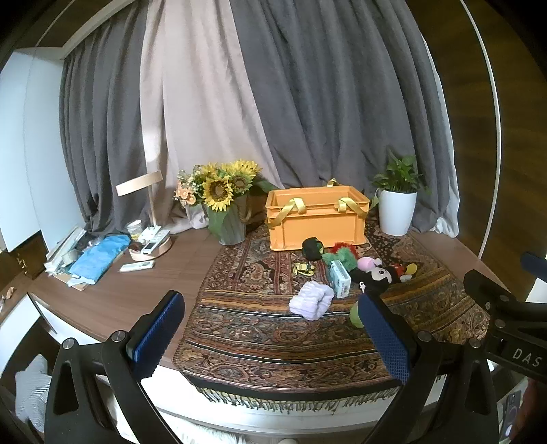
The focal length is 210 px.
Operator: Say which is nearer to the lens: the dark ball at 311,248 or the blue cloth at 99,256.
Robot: The dark ball
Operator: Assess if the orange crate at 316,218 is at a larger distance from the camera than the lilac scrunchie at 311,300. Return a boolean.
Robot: True
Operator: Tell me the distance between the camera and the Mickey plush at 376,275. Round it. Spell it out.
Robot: Sixteen inches
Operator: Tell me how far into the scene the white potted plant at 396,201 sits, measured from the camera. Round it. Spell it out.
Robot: Twenty-two inches
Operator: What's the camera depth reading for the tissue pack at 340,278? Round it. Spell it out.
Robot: Sixteen inches
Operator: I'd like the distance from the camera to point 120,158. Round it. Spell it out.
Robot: Twenty-seven inches
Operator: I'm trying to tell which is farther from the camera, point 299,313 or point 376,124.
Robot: Point 376,124
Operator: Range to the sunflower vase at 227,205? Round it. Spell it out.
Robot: Twenty-two inches
